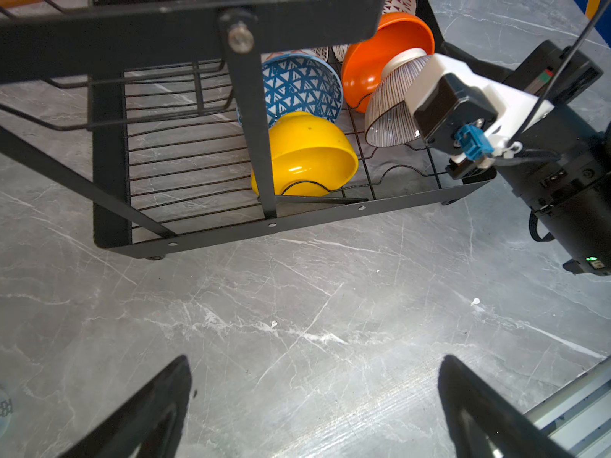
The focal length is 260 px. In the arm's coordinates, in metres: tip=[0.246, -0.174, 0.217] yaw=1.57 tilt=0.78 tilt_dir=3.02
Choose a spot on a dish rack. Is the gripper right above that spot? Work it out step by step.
Dish rack: at (176, 156)
Where the gripper would land: (298, 330)
Error right in the picture ≈ -0.155 m
Error up in the picture ≈ 0.194 m
Picture right, in the arm's axes = (cos(yaw), sin(yaw)) = (cos(1.57), sin(1.57)) = (0.001, 1.000)
Picture up, in the arm's axes = (-sin(yaw), cos(yaw)) = (-1.000, 0.001)
Move = error right × picture right + error up × picture up = -0.155 × (0.001, 1.000) + 0.194 × (-1.000, 0.001) = (-0.194, -0.155) m
Target = tip + move = (0.246, -0.174) + (-0.194, -0.155) = (0.052, -0.329) m
Distance to move = √((-0.194)² + (-0.155)²) = 0.248 m
Lined up (within 0.02 m)? 0.248 ≥ 0.02, so no
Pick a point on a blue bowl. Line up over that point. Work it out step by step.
Blue bowl: at (301, 80)
Where the gripper would land: (298, 330)
Error right in the picture ≈ -0.004 m
Error up in the picture ≈ 0.222 m
Picture right, in the arm's axes = (cos(yaw), sin(yaw)) = (cos(1.57), sin(1.57)) = (0.001, 1.000)
Picture up, in the arm's axes = (-sin(yaw), cos(yaw)) = (-1.000, 0.001)
Move = error right × picture right + error up × picture up = -0.004 × (0.001, 1.000) + 0.222 × (-1.000, 0.001) = (-0.222, -0.004) m
Target = tip + move = (0.246, -0.174) + (-0.222, -0.004) = (0.024, -0.178) m
Distance to move = √((-0.222)² + (-0.004)²) = 0.222 m
Lined up before the move (within 0.02 m)? 0.222 ≥ 0.02, so no
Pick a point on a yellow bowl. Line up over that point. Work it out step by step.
Yellow bowl: at (319, 164)
Where the gripper would land: (298, 330)
Error right in the picture ≈ 0.019 m
Error up in the picture ≈ 0.165 m
Picture right, in the arm's axes = (cos(yaw), sin(yaw)) = (cos(1.57), sin(1.57)) = (0.001, 1.000)
Picture up, in the arm's axes = (-sin(yaw), cos(yaw)) = (-1.000, 0.001)
Move = error right × picture right + error up × picture up = 0.019 × (0.001, 1.000) + 0.165 × (-1.000, 0.001) = (-0.165, 0.019) m
Target = tip + move = (0.246, -0.174) + (-0.165, 0.019) = (0.081, -0.155) m
Distance to move = √((-0.165)² + 0.019²) = 0.166 m
Lined up before the move (within 0.02 m)? 0.166 ≥ 0.02, so no
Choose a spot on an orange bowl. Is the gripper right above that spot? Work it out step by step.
Orange bowl: at (403, 32)
Where the gripper would land: (298, 330)
Error right in the picture ≈ 0.110 m
Error up in the picture ≈ 0.300 m
Picture right, in the arm's axes = (cos(yaw), sin(yaw)) = (cos(1.57), sin(1.57)) = (0.001, 1.000)
Picture up, in the arm's axes = (-sin(yaw), cos(yaw)) = (-1.000, 0.001)
Move = error right × picture right + error up × picture up = 0.110 × (0.001, 1.000) + 0.300 × (-1.000, 0.001) = (-0.300, 0.110) m
Target = tip + move = (0.246, -0.174) + (-0.300, 0.110) = (-0.054, -0.064) m
Distance to move = √((-0.300)² + 0.110²) = 0.320 m
Lined up (within 0.02 m)? 0.320 ≥ 0.02, so no
